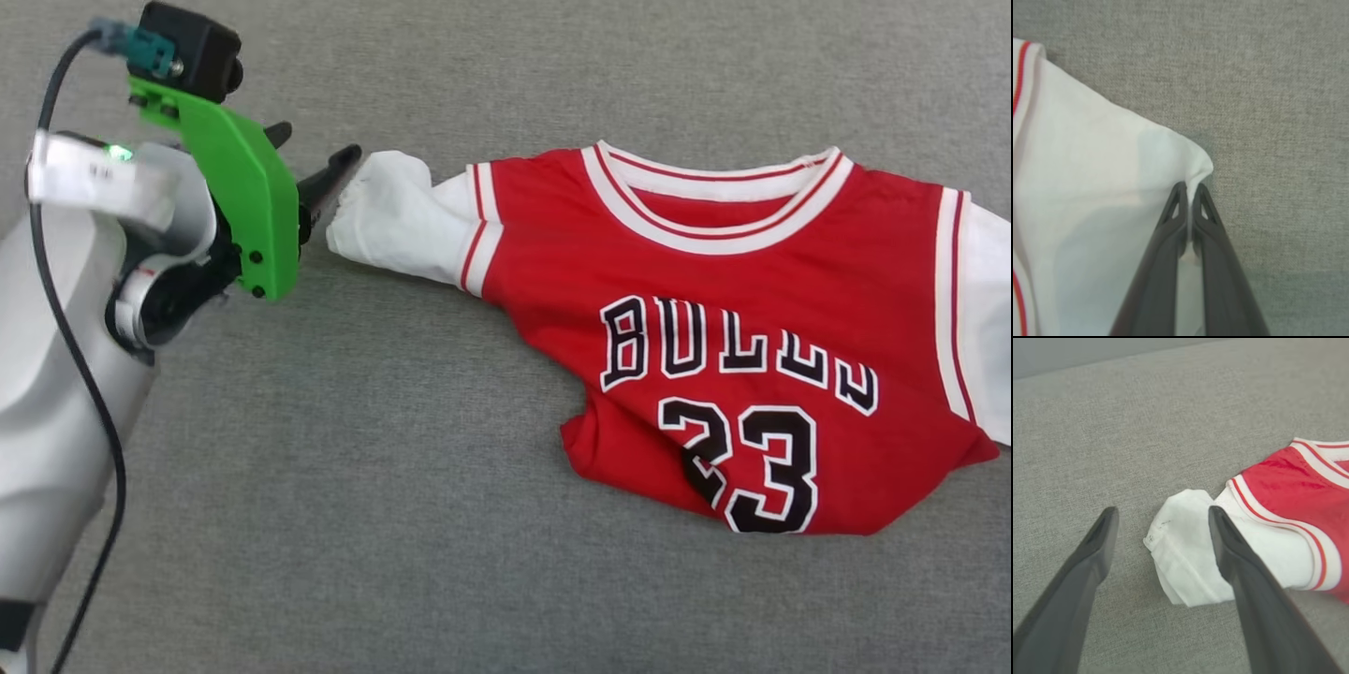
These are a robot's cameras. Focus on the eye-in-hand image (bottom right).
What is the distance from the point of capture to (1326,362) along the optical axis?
0.291 meters

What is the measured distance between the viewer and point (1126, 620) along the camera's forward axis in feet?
0.543

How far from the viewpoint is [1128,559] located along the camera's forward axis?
0.176 m

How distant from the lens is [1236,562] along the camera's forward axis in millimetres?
80

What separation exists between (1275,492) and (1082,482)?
16.7cm

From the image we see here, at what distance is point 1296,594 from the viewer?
194 millimetres

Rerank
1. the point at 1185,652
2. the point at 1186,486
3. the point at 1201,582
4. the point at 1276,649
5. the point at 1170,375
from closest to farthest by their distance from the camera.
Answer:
the point at 1276,649 → the point at 1201,582 → the point at 1185,652 → the point at 1186,486 → the point at 1170,375

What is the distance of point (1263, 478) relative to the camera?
21.0 cm

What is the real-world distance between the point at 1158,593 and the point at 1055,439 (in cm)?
16.1

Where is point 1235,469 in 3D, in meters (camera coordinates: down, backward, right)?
(-0.033, -0.214, 0.049)

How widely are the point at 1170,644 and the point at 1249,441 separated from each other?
188 mm

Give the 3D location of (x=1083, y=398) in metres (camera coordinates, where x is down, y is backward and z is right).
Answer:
(-0.107, -0.214, -0.097)

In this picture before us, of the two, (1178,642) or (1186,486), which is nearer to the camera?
(1178,642)

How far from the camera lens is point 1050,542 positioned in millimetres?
168

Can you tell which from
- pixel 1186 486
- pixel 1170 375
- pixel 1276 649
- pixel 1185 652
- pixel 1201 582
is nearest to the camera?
pixel 1276 649

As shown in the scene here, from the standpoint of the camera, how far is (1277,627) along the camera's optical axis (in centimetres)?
6.1

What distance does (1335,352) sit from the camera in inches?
11.92

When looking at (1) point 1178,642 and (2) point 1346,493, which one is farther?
(2) point 1346,493

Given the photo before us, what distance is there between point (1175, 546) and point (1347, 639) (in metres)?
0.164

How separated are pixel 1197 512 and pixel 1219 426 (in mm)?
110

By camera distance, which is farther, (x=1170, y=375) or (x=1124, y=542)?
(x=1170, y=375)

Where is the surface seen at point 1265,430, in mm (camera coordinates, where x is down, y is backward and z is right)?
(-76, -234, 83)

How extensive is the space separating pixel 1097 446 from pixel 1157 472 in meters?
0.060
